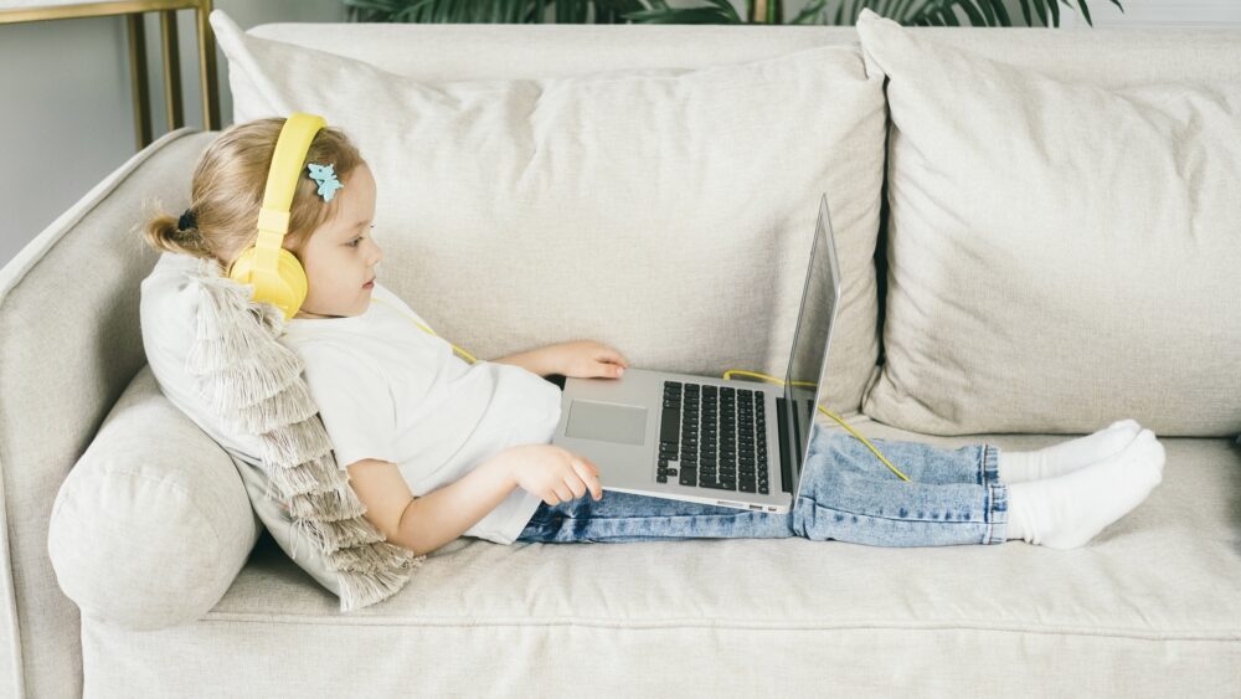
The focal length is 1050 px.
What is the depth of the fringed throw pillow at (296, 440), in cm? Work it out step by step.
Endpoints: (197, 268), (385, 600)
Actual size ~ 38.7 cm
Size in pixels = sqrt((385 - 197)**2 + (600 - 268)**2) = 382 px
Depth = focal length * actual size / size in pixels = 1050 * 38.7 / 382 = 106.4 cm
